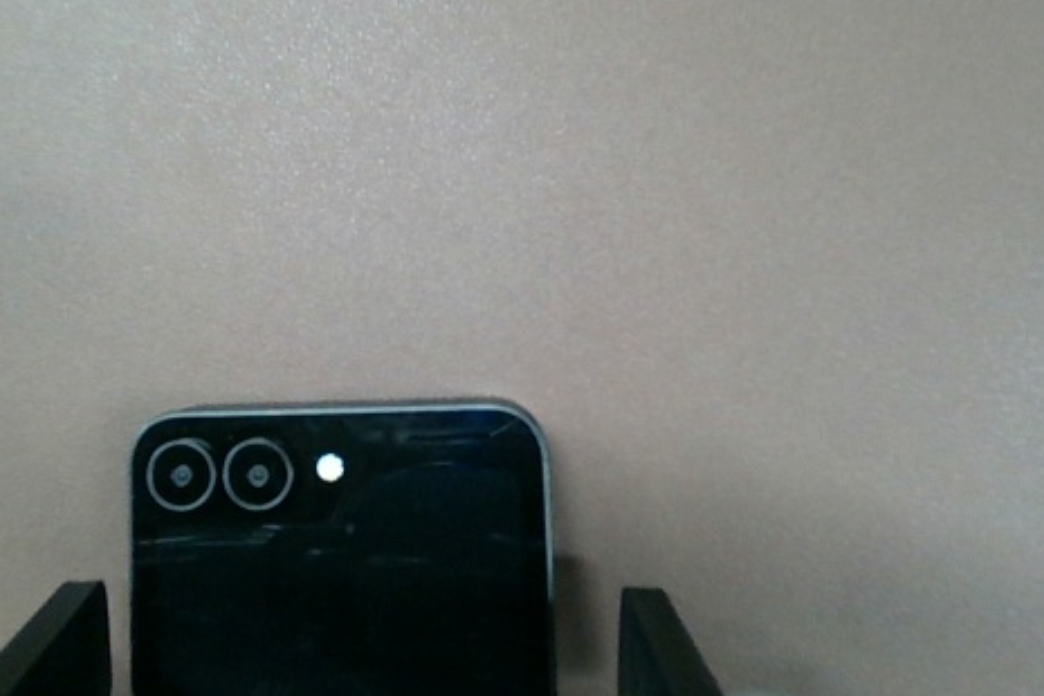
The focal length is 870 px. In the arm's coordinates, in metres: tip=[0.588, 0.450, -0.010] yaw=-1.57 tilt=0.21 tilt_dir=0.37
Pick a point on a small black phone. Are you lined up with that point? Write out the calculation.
Small black phone: at (342, 580)
Spot straight below the gripper: (372, 609)
Error right in the image ≈ -0.003 m
Error up in the image ≈ 0.010 m
Image right, in the arm's axes = (cos(yaw), sin(yaw)) = (cos(-1.57), sin(-1.57)) = (0.001, -1.000)
Image up, in the arm's axes = (-sin(yaw), cos(yaw)) = (1.000, 0.001)
Move = error right × image right + error up × image up = -0.003 × (0.001, -1.000) + 0.010 × (1.000, 0.001) = (0.010, 0.003) m
Goal = tip + move = (0.588, 0.450) + (0.010, 0.003) = (0.598, 0.453) m
Distance to move = √(0.010² + 0.003²) = 0.010 m
Lined up (within 0.02 m)? 0.010 < 0.02, so yes
